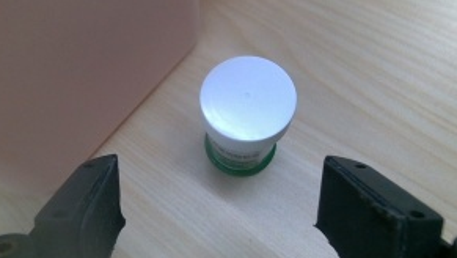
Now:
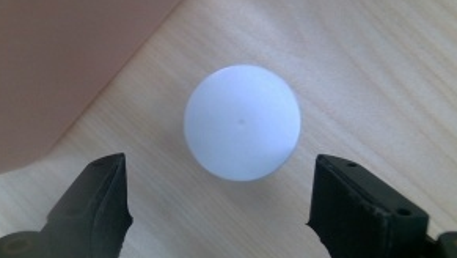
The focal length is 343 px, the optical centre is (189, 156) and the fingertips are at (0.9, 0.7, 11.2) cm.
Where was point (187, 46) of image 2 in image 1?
[193, 88]
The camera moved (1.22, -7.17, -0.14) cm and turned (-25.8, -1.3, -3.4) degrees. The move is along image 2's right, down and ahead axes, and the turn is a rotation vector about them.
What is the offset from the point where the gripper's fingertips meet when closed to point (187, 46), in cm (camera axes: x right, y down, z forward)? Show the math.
In image 1: (193, 88)
Lens distortion: small
Corrected for the turn = (193, 88) rotated by (25.8, 1.3, 3.4) degrees = (213, -102)
Disparity in y = -102 − 46 = -148 px
Pixels from centre = -102 − 156 = -258 px
Depth = (focal length × move down − pixels from centre × move ahead) / disparity = (343 × (-7.17) − (-258) × (-0.14)) / (-148) = (-2459.31 − 36.12) / (-148) = -2495.43 / (-148) = 16.9 cm
Right of the camera = (x − centre x) × depth / focal length = (187 − 189) × 16.9 / 343 = -0.1 cm
Down from the camera = (y − centre y) × depth / focal length = (46 − 156) × 16.9 / 343 = -5.4 cm
From the fingertips = (right, down, depth) − fingertips = (-0.1, -5.4, 16.9) − (0.9, 0.7, 11.2) = (-1.0, -6.1, 5.7) cm
Between the fingers? no
